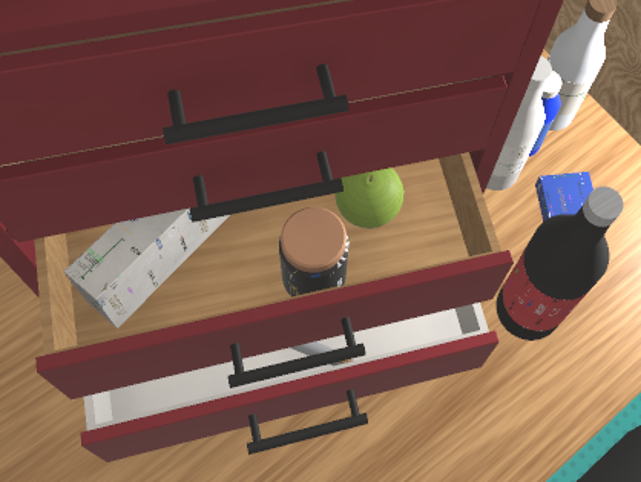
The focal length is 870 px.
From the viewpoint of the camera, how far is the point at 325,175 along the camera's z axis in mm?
683

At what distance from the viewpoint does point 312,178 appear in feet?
2.409

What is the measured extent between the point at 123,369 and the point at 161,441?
6.06 inches

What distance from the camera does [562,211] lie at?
100.5 centimetres

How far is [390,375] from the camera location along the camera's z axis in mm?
866

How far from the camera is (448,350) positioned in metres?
0.845

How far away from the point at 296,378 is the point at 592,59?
0.468 meters

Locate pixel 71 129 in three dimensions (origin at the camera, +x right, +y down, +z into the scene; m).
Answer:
(-0.161, -0.073, 0.583)

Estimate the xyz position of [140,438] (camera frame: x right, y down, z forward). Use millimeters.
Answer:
(-164, 179, 848)

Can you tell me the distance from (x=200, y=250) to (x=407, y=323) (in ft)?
0.815

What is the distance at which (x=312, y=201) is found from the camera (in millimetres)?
876

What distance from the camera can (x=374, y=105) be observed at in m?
0.650

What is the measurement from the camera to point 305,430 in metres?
0.868

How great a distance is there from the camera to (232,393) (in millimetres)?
852

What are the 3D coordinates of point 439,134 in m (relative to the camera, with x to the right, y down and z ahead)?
(0.098, -0.087, 0.708)
